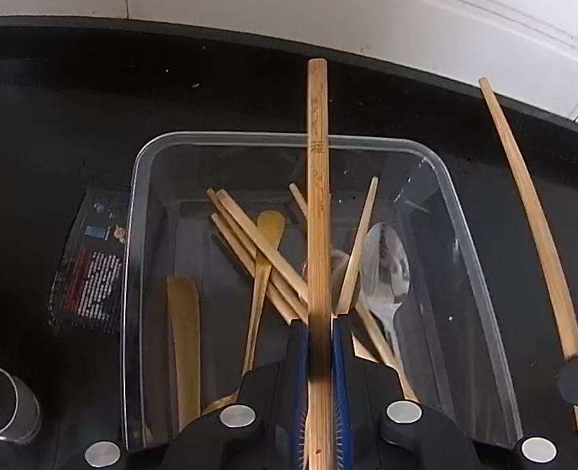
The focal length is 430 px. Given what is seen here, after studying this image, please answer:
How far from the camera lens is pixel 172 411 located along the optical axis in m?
0.248

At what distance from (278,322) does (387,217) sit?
0.397ft

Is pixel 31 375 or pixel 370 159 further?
pixel 370 159

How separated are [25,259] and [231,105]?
22.8 centimetres

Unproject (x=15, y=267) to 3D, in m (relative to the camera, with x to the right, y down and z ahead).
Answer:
(-0.205, 0.024, 0.278)

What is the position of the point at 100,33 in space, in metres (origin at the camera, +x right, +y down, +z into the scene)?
(-0.178, -0.187, 0.348)

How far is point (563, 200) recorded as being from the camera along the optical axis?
1.397ft

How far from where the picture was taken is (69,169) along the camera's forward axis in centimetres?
32.7

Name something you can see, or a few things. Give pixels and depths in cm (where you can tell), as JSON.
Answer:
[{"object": "bamboo chopstick", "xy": [318, 190], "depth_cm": 14.4}, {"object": "dark packet", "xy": [88, 281], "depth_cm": 28.4}, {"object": "clear plastic container", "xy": [134, 260]}]

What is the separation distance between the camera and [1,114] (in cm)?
34.1

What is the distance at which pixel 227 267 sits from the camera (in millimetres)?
308

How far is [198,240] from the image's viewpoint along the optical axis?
12.35 inches

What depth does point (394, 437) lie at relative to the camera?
7.5cm

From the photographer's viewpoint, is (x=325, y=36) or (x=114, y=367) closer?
(x=114, y=367)

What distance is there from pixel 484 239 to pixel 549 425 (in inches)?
7.17

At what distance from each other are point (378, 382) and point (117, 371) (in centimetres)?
21.9

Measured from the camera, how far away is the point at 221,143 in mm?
302

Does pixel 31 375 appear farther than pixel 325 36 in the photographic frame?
No
